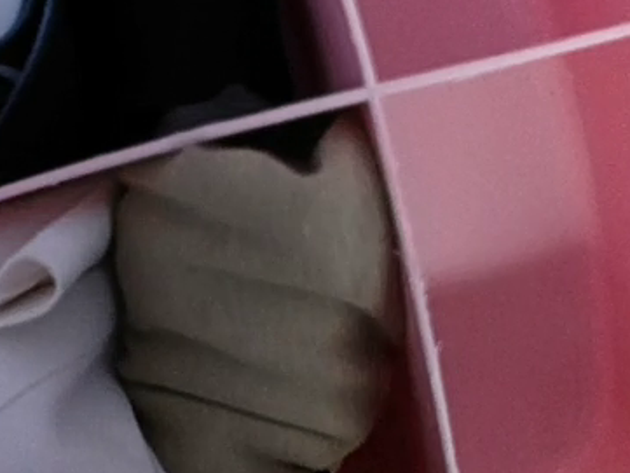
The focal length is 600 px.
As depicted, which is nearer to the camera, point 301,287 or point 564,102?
point 301,287

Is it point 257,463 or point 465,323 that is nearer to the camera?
point 257,463

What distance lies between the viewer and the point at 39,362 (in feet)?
0.222

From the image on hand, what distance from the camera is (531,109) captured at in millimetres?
120

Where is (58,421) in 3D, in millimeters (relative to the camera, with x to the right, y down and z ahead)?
(-32, 24, 69)

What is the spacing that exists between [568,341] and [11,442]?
0.116 metres

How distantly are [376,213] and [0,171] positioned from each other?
0.050 meters

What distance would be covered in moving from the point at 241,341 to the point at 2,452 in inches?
1.31

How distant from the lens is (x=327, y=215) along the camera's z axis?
6.4cm

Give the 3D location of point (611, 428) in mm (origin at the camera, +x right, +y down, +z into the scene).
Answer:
(73, 48, 131)

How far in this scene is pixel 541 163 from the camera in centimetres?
12.2

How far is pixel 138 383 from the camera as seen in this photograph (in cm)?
7.8

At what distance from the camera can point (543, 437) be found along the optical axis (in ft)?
0.441

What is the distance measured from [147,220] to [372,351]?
33 millimetres

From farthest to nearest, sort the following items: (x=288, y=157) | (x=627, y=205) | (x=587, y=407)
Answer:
(x=587, y=407)
(x=627, y=205)
(x=288, y=157)

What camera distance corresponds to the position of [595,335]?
0.426 feet

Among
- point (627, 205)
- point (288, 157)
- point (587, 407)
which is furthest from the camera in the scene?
point (587, 407)

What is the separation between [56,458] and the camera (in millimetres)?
68

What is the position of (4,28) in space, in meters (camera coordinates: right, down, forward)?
(-0.038, -0.025, 0.063)

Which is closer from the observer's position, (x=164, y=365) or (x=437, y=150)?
(x=164, y=365)

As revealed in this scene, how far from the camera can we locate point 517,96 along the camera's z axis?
119mm
